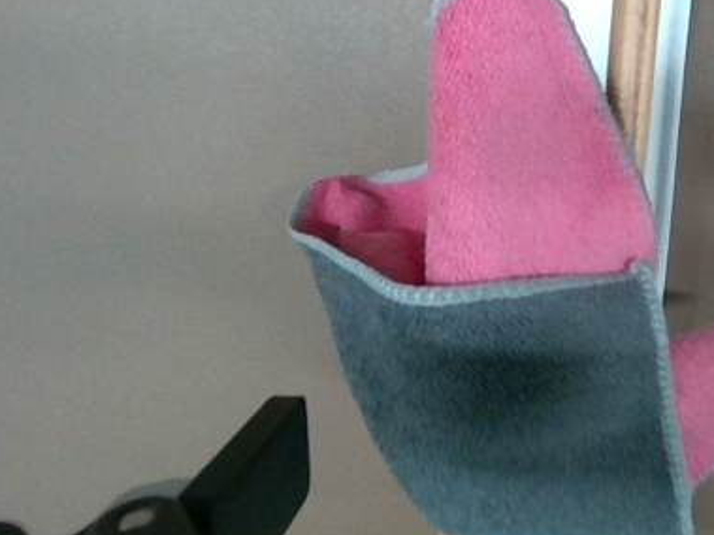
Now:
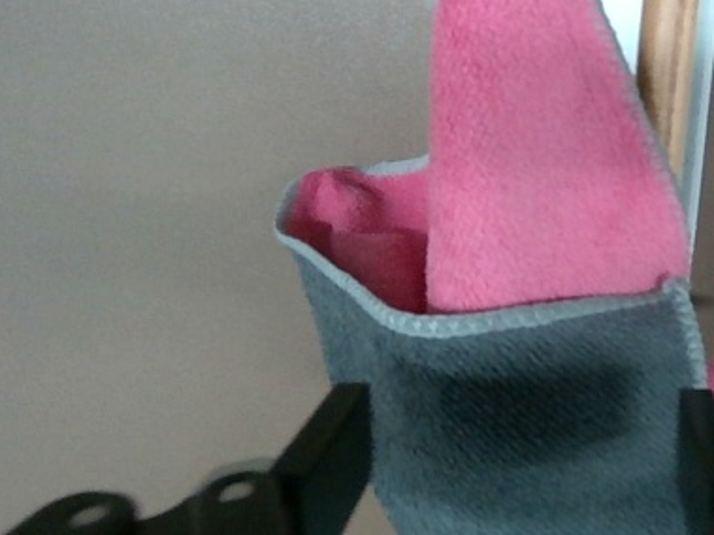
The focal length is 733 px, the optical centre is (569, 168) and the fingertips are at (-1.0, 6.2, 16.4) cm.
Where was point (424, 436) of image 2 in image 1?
[423, 392]
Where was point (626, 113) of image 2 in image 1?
[596, 117]
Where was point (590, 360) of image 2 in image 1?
[565, 327]
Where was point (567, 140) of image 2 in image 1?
[546, 139]
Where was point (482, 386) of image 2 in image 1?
[472, 347]
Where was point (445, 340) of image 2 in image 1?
[441, 307]
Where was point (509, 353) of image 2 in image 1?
[496, 319]
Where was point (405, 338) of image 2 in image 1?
[407, 307]
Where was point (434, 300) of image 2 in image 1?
[431, 276]
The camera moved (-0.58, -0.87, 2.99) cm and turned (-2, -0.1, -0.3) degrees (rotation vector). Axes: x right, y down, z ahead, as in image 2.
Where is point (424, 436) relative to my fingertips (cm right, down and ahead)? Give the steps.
In image 1: (423, 392)
Lens distortion: small
Corrected for the turn = (423, 392) rotated by (2, 0.1, 0.3) degrees = (425, 363)
Shift in y = 363 − 436 = -73 px
Pixels from centre = 363 − 168 = 195 px
Depth = (focal length × move down − pixels from centre × move ahead) / shift = (733 × (-0.87) − 195 × 2.99) / (-73) = (-637.71 − 583.05) / (-73) = -1220.76 / (-73) = 16.7 cm
Right of the camera = (x − centre x) × depth / focal length = (424 − 569) × 16.7 / 733 = -3.3 cm
Down from the camera = (y − centre y) × depth / focal length = (436 − 168) × 16.7 / 733 = 6.1 cm
From the fingertips = (right, down, depth) − fingertips = (-3.3, 6.1, 16.7) − (-1.0, 6.2, 16.4) = (-2.3, -0.1, 0.3) cm
Would closing now pinch that exact spot? maybe
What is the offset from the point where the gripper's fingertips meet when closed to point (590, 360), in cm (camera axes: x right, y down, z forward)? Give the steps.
In image 1: (565, 327)
Lens distortion: small
Corrected for the turn = (565, 327) rotated by (2, 0.1, 0.3) degrees = (566, 300)
Shift in y = 300 − 360 = -60 px
Pixels from centre = 300 − 168 = 132 px
Depth = (focal length × move down − pixels from centre × move ahead) / shift = (733 × (-0.87) − 132 × 2.99) / (-60) = (-637.71 − 394.68) / (-60) = -1032.39 / (-60) = 17.2 cm
Right of the camera = (x − centre x) × depth / focal length = (590 − 569) × 17.2 / 733 = 0.5 cm
Down from the camera = (y − centre y) × depth / focal length = (360 − 168) × 17.2 / 733 = 4.5 cm
From the fingertips = (right, down, depth) − fingertips = (0.5, 4.5, 17.2) − (-1.0, 6.2, 16.4) = (1.5, -1.7, 0.8) cm
Would closing now pinch that exact spot? maybe
